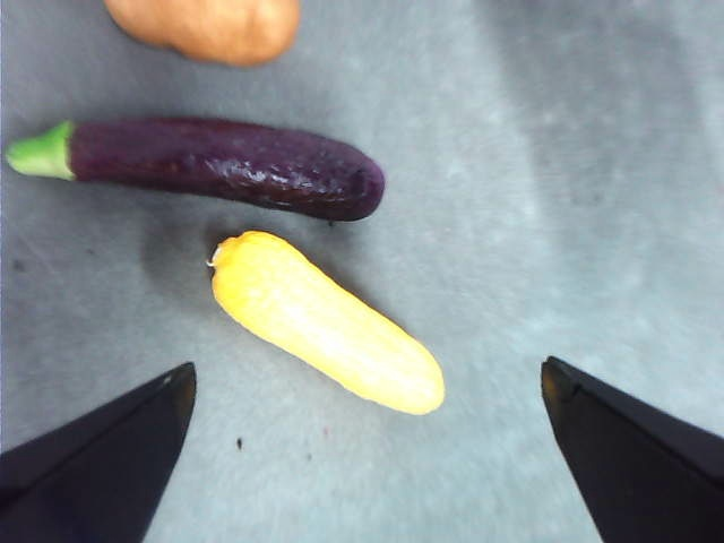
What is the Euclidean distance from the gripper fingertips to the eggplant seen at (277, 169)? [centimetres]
14.2 centimeters

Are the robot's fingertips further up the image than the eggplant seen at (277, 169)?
No

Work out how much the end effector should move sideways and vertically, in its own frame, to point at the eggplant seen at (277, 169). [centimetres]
Left 4.4 centimeters, then up 3.2 centimeters

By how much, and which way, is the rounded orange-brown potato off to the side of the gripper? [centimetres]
Left 6.3 centimeters

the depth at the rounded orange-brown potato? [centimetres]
24.9 centimeters

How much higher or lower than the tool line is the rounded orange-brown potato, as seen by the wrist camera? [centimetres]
Up 9.3 centimeters

